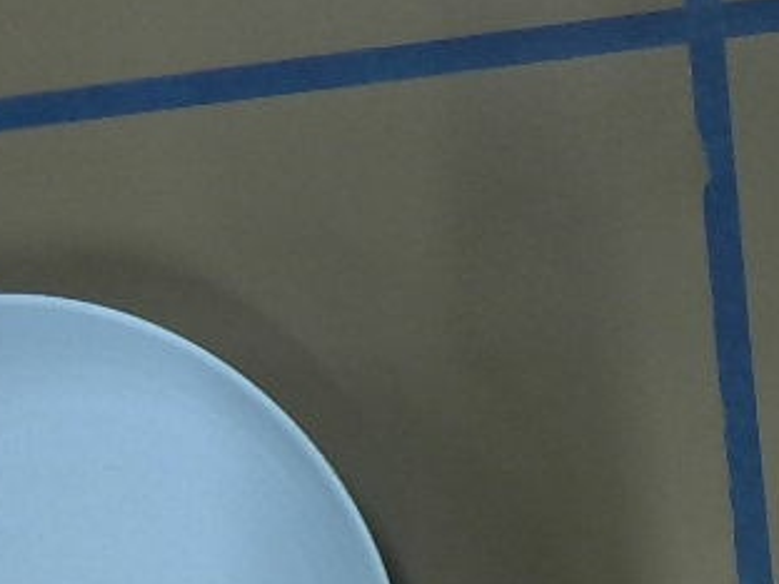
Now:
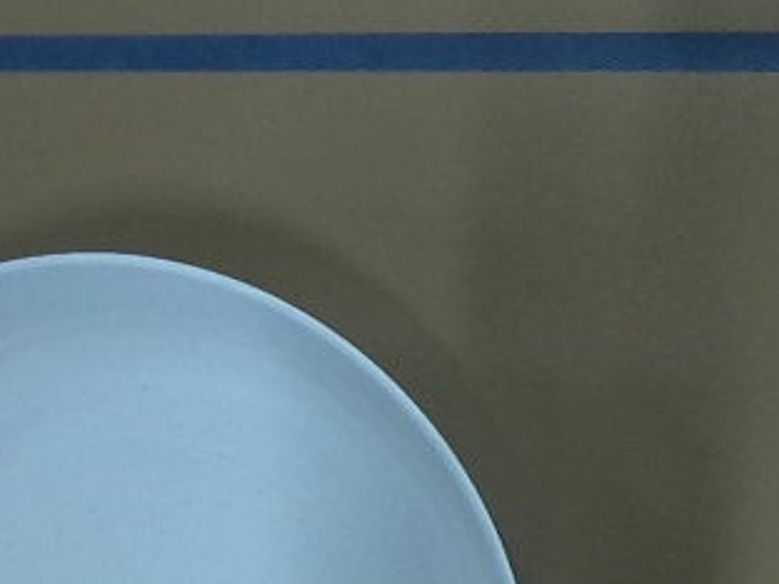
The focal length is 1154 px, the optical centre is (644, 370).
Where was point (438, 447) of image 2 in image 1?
[292, 429]
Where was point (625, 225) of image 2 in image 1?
[444, 213]
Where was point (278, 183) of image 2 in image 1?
[132, 215]
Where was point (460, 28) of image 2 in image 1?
[276, 56]
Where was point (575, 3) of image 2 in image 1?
[375, 21]
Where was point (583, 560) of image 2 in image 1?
[445, 518]
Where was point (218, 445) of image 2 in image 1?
[104, 456]
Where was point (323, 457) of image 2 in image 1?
[199, 455]
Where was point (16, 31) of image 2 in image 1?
out of view
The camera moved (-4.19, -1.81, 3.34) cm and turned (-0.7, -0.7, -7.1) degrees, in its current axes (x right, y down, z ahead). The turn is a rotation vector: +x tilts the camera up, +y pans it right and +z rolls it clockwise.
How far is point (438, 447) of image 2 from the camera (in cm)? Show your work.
Same point in image 1: (292, 429)
Lens distortion: small
Without the rotation = (292, 429) rotated by (0.7, 0.7, 7.1) degrees = (304, 372)
Shift in x = 304 − 438 = -134 px
Pixels from centre = 304 − 644 = -340 px
Depth = (focal length × move right − pixels from centre × move ahead) / shift = (1154 × (-4.19) − (-340) × 3.34) / (-134) = (-4835.26 − (-1135.6)) / (-134) = -3699.66 / (-134) = 27.6 cm
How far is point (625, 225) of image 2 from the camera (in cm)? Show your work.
Same point in image 1: (444, 213)
Lens distortion: small
Without the rotation = (444, 213) rotated by (0.7, 0.7, 7.1) degrees = (480, 176)
Shift in x = 480 − 625 = -145 px
Pixels from centre = 480 − 644 = -164 px
Depth = (focal length × move right − pixels from centre × move ahead) / shift = (1154 × (-4.19) − (-164) × 3.34) / (-145) = (-4835.26 − (-547.76)) / (-145) = -4287.5 / (-145) = 29.6 cm
